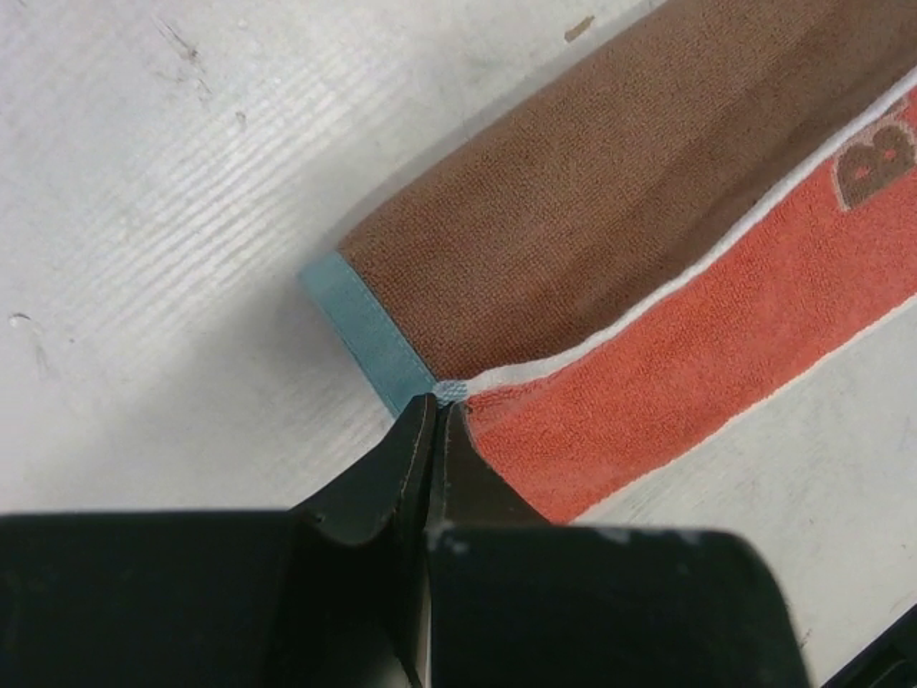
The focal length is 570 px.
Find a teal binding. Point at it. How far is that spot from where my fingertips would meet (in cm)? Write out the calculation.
Where the fingertips would meet: at (436, 415), depth ~ 14.9 cm
Teal binding: at (366, 334), depth ~ 17.5 cm
Ahead = object depth - fingertip depth = 17.5 - 14.9 = 2.6 cm
Right of the fingertips ~ -2.3 cm
Down from the fingertips ~ -2.2 cm
Straight-line distance = sqrt(ahead**2 + right**2 + down**2) = sqrt(2.6**2 + (-2.3)**2 + (-2.2)**2) = 4.1 cm
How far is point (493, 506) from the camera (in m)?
0.080
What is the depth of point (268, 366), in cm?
19.4
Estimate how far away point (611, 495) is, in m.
0.236
